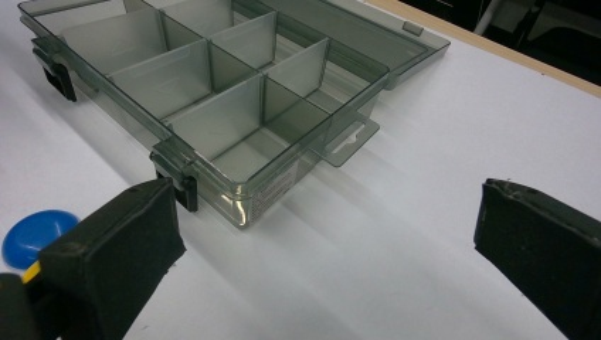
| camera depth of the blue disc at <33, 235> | 13.4 cm |
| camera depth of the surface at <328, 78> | 22.9 cm |
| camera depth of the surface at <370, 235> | 16.3 cm |
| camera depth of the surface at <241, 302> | 13.4 cm |
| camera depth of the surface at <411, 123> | 22.5 cm |
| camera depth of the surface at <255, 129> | 19.7 cm |
